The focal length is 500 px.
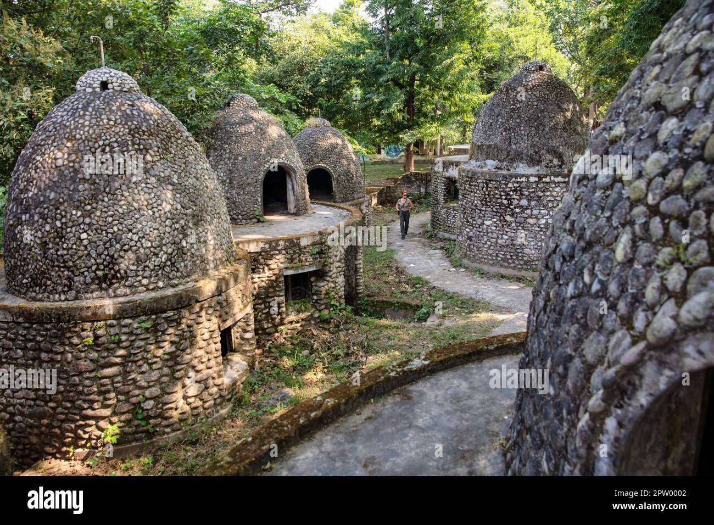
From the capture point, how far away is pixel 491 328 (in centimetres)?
1107

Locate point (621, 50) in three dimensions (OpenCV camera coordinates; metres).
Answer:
(7.28, -5.84, 13.76)

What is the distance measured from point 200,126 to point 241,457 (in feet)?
34.6

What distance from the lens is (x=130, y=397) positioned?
7059 mm

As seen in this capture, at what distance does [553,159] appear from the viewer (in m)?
14.6

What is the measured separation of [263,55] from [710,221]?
2587 centimetres

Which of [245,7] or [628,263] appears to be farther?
[245,7]

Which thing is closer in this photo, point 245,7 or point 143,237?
point 143,237

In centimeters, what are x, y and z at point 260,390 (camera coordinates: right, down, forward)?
(-174, 232, 902)

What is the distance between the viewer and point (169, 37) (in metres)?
13.5

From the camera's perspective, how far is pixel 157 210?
726cm

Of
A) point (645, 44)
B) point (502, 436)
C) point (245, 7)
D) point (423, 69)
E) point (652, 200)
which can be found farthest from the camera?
point (423, 69)

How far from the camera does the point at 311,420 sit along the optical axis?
4.94 metres

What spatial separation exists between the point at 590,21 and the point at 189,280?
20719 mm

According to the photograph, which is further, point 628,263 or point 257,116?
point 257,116

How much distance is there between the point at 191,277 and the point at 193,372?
1.44 meters

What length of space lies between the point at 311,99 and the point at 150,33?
12.9 metres

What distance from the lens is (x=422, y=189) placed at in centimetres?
2917

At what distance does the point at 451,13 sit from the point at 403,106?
4.80m

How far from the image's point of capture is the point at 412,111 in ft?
87.0

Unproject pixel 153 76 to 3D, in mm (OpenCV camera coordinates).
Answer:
(-5366, -4902, 13180)

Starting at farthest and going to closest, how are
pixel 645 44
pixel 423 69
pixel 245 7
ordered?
pixel 423 69, pixel 245 7, pixel 645 44

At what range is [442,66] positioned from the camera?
23594 millimetres
